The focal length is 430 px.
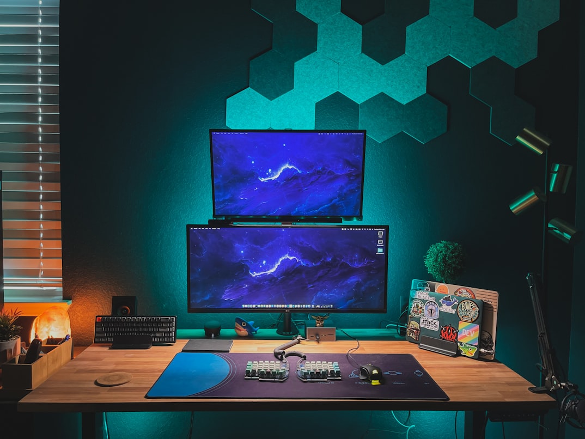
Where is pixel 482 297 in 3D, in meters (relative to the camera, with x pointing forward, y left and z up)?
(1.85, -0.81, -0.33)

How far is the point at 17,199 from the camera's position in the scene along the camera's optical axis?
2164mm

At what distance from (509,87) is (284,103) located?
1.13 m

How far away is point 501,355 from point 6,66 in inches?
114

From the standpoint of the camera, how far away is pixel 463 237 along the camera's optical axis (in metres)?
2.21

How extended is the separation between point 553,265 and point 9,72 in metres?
2.91

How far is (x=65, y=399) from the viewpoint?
1417 millimetres

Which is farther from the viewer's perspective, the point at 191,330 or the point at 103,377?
the point at 191,330

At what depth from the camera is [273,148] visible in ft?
6.39

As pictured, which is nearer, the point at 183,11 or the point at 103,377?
the point at 103,377

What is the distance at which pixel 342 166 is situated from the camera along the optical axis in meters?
1.96

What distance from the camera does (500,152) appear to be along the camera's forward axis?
86.4 inches

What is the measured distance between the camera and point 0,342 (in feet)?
5.46

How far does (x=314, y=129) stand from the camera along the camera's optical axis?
6.79 feet

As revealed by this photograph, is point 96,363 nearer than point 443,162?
Yes

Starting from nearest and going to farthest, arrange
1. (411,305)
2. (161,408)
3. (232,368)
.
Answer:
1. (161,408)
2. (232,368)
3. (411,305)

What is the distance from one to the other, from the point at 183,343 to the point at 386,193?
1.21 m

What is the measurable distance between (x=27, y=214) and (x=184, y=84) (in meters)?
1.03

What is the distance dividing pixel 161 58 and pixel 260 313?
1.36 metres

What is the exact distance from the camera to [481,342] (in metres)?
1.82

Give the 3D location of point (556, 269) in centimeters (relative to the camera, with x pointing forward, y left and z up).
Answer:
(222, -136, -26)

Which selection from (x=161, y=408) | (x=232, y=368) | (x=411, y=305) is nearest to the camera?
(x=161, y=408)

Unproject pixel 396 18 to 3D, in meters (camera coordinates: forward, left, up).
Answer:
(2.13, -0.51, 0.99)
